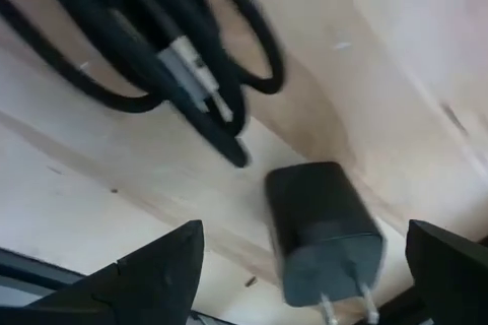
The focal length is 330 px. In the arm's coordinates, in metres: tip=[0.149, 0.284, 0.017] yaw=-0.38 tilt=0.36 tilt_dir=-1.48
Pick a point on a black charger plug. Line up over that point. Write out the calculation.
Black charger plug: at (321, 244)
Going straight down, the gripper lands at: (313, 238)
Error right in the picture ≈ -0.001 m
Error up in the picture ≈ 0.009 m
Picture right, in the arm's axes = (cos(yaw), sin(yaw)) = (cos(-0.38), sin(-0.38)) = (0.929, -0.371)
Picture up, in the arm's axes = (-sin(yaw), cos(yaw)) = (0.371, 0.929)
Move = error right × picture right + error up × picture up = -0.001 × (0.929, -0.371) + 0.009 × (0.371, 0.929) = (0.002, 0.009) m
New position = tip + move = (0.149, 0.284) + (0.002, 0.009) = (0.151, 0.293) m
Distance to move = √(0.002² + 0.009²) = 0.009 m
Lined up to begin with (within 0.02 m)? 0.009 < 0.02, so yes
